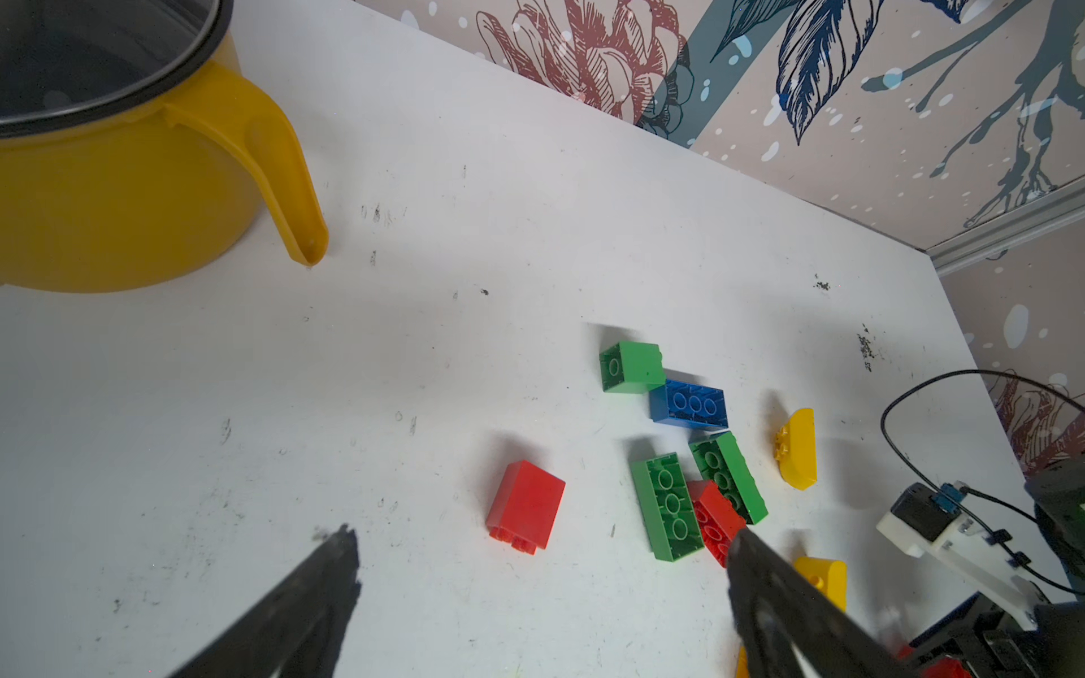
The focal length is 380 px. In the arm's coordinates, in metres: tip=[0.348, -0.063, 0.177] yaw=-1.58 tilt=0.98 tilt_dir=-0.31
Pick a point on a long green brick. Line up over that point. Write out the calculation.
Long green brick: pixel (657, 474)
Spot straight below the gripper: (433, 536)
Error right in the image ≈ 0.156 m
Error up in the image ≈ 0.036 m
Image right, in the arm's axes = (cos(yaw), sin(yaw)) = (cos(-1.58), sin(-1.58)) = (-0.009, -1.000)
Image up, in the arm's axes = (-sin(yaw), cos(yaw)) = (1.000, -0.009)
Move = error right * image right + error up * image up = 0.156 * (-0.009, -1.000) + 0.036 * (1.000, -0.009) = (0.035, -0.156) m
Goal = tip + move = (0.348, -0.063) + (0.035, -0.156) = (0.383, -0.219) m
Length of the move = sqrt(0.035^2 + (-0.156)^2) = 0.160 m
Lined up before moving (within 0.02 m)? 0.160 >= 0.02, so no
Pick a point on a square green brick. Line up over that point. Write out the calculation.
Square green brick: pixel (630, 363)
Spot straight below the gripper: (433, 536)
Error right in the image ≈ 0.132 m
Error up in the image ≈ 0.110 m
Image right, in the arm's axes = (cos(yaw), sin(yaw)) = (cos(-1.58), sin(-1.58)) = (-0.009, -1.000)
Image up, in the arm's axes = (-sin(yaw), cos(yaw)) = (1.000, -0.009)
Move = error right * image right + error up * image up = 0.132 * (-0.009, -1.000) + 0.110 * (1.000, -0.009) = (0.109, -0.133) m
Goal = tip + move = (0.348, -0.063) + (0.109, -0.133) = (0.457, -0.196) m
Length of the move = sqrt(0.109^2 + (-0.133)^2) = 0.172 m
Lined up before moving (within 0.02 m)? 0.172 >= 0.02, so no
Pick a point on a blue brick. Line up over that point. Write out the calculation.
Blue brick: pixel (684, 403)
Spot straight below the gripper: (433, 536)
Error right in the image ≈ 0.190 m
Error up in the image ≈ 0.090 m
Image right, in the arm's axes = (cos(yaw), sin(yaw)) = (cos(-1.58), sin(-1.58)) = (-0.009, -1.000)
Image up, in the arm's axes = (-sin(yaw), cos(yaw)) = (1.000, -0.009)
Move = error right * image right + error up * image up = 0.190 * (-0.009, -1.000) + 0.090 * (1.000, -0.009) = (0.088, -0.191) m
Goal = tip + move = (0.348, -0.063) + (0.088, -0.191) = (0.436, -0.254) m
Length of the move = sqrt(0.088^2 + (-0.191)^2) = 0.210 m
Lined up before moving (within 0.02 m)? 0.210 >= 0.02, so no
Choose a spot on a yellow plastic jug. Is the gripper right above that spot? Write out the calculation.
Yellow plastic jug: pixel (137, 177)
Spot straight below the gripper: (433, 536)
Error right in the image ≈ -0.148 m
Error up in the image ≈ 0.127 m
Image right, in the arm's axes = (cos(yaw), sin(yaw)) = (cos(-1.58), sin(-1.58)) = (-0.009, -1.000)
Image up, in the arm's axes = (-sin(yaw), cos(yaw)) = (1.000, -0.009)
Move = error right * image right + error up * image up = -0.148 * (-0.009, -1.000) + 0.127 * (1.000, -0.009) = (0.128, 0.147) m
Goal = tip + move = (0.348, -0.063) + (0.128, 0.147) = (0.476, 0.084) m
Length of the move = sqrt(0.128^2 + 0.147^2) = 0.195 m
Lined up (within 0.02 m)? 0.195 >= 0.02, so no
